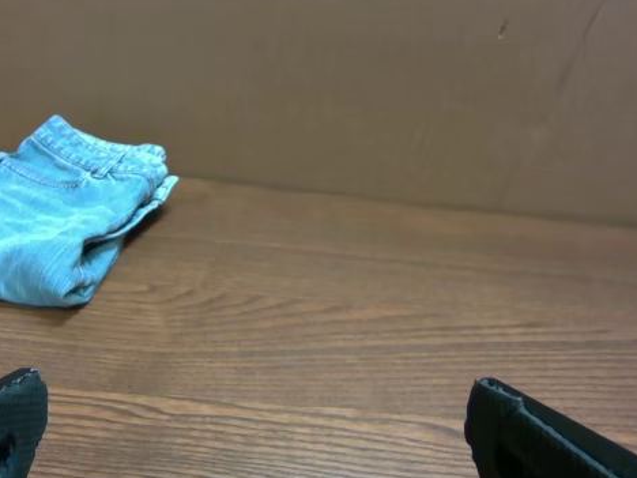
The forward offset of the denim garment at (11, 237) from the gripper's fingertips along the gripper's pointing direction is 0.268 m.
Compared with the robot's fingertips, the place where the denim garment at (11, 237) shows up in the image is higher.
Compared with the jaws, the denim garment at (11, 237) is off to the left.
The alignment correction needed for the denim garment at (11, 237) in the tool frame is 0.213 m left and 0.094 m down.
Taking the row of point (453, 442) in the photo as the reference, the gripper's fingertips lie above it.
